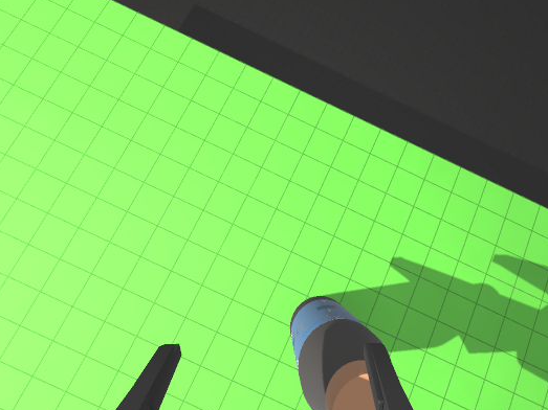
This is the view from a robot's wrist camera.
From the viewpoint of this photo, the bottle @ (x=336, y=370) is 12.8 centimeters away.
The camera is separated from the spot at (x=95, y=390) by 22.8 centimeters.
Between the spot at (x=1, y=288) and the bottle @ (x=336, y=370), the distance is 24.3 centimeters.
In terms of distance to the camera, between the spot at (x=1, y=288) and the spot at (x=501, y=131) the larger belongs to the spot at (x=501, y=131).
